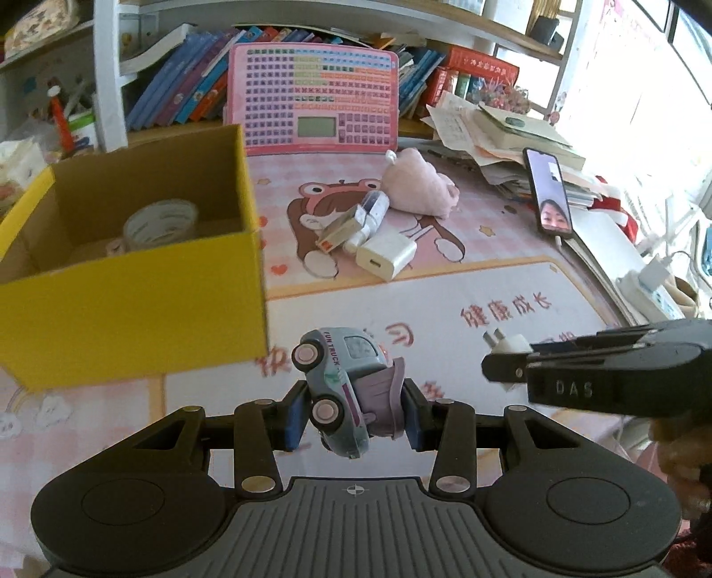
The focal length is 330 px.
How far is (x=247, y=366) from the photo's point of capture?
0.249 m

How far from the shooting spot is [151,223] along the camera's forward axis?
311mm

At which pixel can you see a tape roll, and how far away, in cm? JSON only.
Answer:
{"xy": [161, 223], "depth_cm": 32.3}

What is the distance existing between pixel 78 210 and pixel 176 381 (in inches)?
10.30

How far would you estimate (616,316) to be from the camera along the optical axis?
1.210 ft

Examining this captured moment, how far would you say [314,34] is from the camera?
47.6 cm

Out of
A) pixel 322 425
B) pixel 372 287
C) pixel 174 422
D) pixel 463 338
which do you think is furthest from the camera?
pixel 372 287

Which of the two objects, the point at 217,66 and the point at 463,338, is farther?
the point at 217,66

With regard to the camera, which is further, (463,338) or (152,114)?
(152,114)

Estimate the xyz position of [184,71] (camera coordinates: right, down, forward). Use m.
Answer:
(-0.327, -0.445, 0.446)

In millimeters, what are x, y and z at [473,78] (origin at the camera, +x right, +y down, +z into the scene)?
(296, -582, 659)

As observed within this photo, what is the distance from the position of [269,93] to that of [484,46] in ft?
2.359

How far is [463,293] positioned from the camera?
347mm

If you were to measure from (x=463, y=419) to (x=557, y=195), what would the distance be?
54.1 centimetres

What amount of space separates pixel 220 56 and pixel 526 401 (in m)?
0.709

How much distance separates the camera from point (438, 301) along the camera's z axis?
332mm

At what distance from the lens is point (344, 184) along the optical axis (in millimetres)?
479

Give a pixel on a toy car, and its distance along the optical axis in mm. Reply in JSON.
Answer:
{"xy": [345, 387], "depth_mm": 132}

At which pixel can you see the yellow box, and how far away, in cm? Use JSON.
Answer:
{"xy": [134, 307], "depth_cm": 17.1}

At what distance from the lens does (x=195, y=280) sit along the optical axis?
0.176 m
